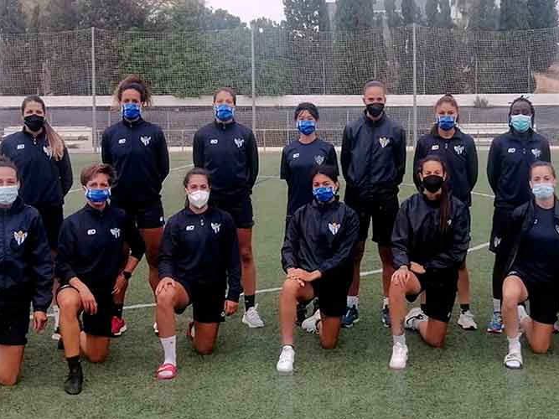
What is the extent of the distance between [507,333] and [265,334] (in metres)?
1.79

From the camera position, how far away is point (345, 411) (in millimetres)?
4208

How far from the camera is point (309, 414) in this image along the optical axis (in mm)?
4180

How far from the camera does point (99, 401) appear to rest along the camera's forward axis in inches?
178

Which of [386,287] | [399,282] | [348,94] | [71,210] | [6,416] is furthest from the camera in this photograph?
[348,94]

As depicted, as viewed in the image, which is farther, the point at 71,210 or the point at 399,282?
the point at 71,210

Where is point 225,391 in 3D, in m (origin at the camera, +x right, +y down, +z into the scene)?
(-0.31, 1.06, 4.61)

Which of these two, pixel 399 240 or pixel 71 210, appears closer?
pixel 399 240

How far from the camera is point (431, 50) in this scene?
94.4 feet

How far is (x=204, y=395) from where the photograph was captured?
179 inches

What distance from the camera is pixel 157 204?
6.17 m

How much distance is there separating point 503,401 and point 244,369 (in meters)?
1.65

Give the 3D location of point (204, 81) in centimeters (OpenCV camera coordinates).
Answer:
(-289, -493, 3055)

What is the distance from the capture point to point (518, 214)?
5275mm

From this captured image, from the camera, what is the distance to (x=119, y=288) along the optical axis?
5.43m

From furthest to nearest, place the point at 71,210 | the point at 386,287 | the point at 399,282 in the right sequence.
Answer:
1. the point at 71,210
2. the point at 386,287
3. the point at 399,282

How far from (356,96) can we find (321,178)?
1002 inches

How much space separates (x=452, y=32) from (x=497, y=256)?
81.8 ft

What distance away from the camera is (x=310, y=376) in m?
4.84

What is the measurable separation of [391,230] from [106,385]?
2.43 meters

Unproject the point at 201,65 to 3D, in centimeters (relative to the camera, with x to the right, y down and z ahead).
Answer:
(-296, -549, 3029)

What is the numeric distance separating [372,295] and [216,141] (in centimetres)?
198

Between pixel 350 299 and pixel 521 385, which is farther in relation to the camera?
pixel 350 299
